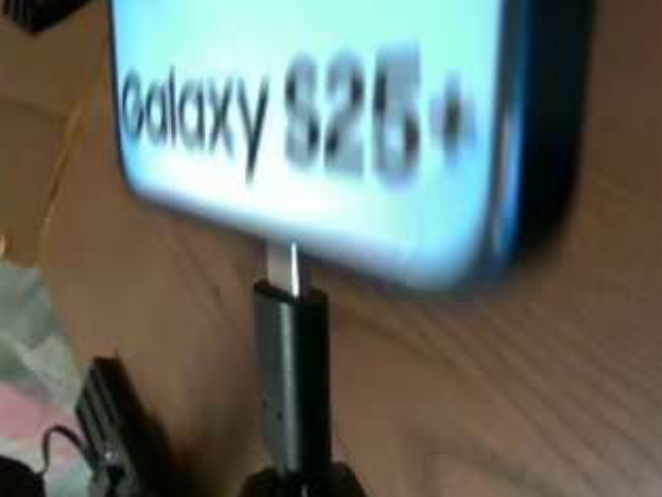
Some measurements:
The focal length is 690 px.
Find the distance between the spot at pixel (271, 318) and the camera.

8.6 centimeters

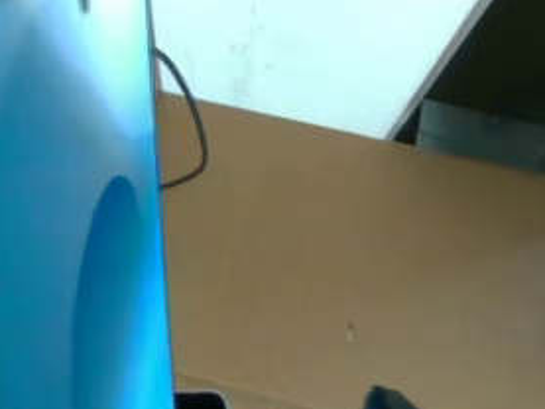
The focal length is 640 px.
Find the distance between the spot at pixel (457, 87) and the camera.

93.8 centimeters

